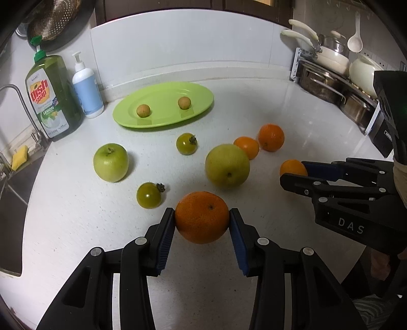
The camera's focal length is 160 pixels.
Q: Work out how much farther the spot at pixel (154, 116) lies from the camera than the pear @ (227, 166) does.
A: Approx. 5.1 inches
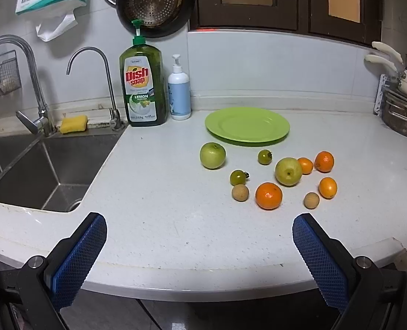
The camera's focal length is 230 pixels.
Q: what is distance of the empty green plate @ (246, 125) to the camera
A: Approx. 23.1 inches
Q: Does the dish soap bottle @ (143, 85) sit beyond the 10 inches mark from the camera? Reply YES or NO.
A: YES
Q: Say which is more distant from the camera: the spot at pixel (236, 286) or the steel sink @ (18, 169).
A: The steel sink @ (18, 169)
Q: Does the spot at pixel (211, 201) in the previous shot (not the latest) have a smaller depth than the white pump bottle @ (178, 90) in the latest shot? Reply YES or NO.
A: YES
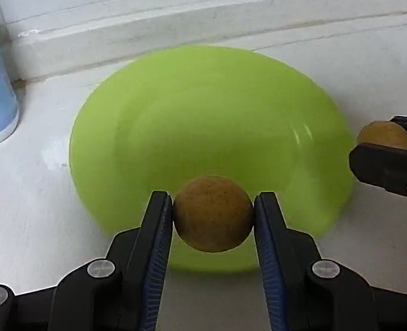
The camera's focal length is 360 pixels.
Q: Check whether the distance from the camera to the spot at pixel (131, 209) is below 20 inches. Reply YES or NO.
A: YES
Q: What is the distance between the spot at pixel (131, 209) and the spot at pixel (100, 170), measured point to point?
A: Approx. 1.5 inches
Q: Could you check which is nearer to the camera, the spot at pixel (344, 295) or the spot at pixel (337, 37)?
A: The spot at pixel (344, 295)
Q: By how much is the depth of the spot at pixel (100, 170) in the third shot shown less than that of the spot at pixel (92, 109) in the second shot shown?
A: 17.4 inches
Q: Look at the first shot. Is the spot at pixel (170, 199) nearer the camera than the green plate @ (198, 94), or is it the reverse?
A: The spot at pixel (170, 199)
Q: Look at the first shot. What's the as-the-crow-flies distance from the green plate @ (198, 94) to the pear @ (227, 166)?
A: Approx. 9.7 inches
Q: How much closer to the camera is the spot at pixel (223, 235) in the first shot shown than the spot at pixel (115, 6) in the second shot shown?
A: 14.4 inches
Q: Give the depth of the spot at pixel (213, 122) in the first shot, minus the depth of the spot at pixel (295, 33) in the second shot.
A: -13.8 inches
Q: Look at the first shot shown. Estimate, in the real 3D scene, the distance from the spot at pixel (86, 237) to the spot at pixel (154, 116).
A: Approx. 9.4 inches
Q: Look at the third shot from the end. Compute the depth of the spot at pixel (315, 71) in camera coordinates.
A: Approx. 14.1 inches
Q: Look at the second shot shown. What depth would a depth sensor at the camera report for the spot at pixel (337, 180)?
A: Approx. 15.2 inches
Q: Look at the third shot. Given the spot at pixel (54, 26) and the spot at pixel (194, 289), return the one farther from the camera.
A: The spot at pixel (54, 26)
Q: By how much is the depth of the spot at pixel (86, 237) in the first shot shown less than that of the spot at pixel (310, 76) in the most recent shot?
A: 8.3 inches
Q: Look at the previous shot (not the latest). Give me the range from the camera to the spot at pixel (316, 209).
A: Approx. 13.0 inches
